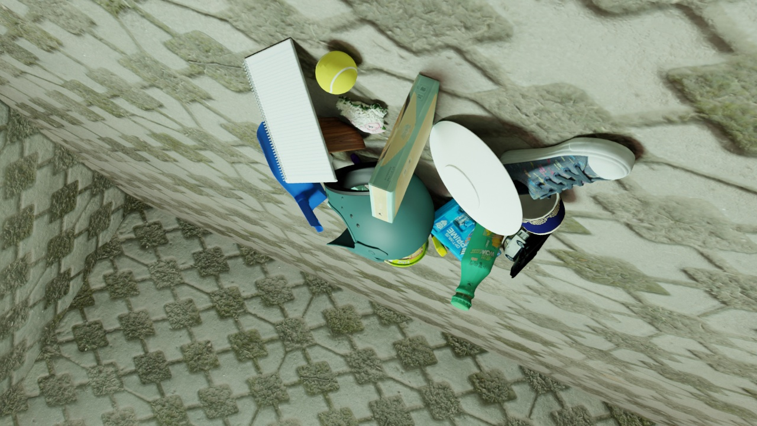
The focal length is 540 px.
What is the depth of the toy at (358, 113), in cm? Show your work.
Opposite edges: (336, 106), (388, 113)
Physical size: about 9.5 cm
Apparent size = sqrt((388 - 336)^2 + (113 - 106)^2) = 52 px
Distance = focal length * physical size / apparent size = 540 * 9.5 / 52 = 98.7 cm
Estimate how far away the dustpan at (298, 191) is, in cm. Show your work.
Opposite edges: (258, 139), (322, 226)
Physical size: about 25.1 cm
Apparent size = sqrt((322 - 258)^2 + (226 - 139)^2) = 108 px
Distance = focal length * physical size / apparent size = 540 * 25.1 / 108 = 125.5 cm
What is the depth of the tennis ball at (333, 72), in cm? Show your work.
Opposite edges: (336, 50), (336, 94)
Physical size: about 6.9 cm
Apparent size = 94 - 50 = 44 px
Distance = focal length * physical size / apparent size = 540 * 6.9 / 44 = 84.7 cm
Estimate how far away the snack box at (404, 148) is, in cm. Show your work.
Opposite edges: (432, 78), (375, 217)
Physical size: about 23.4 cm
Apparent size = sqrt((432 - 375)^2 + (217 - 78)^2) = 150 px
Distance = focal length * physical size / apparent size = 540 * 23.4 / 150 = 84.2 cm
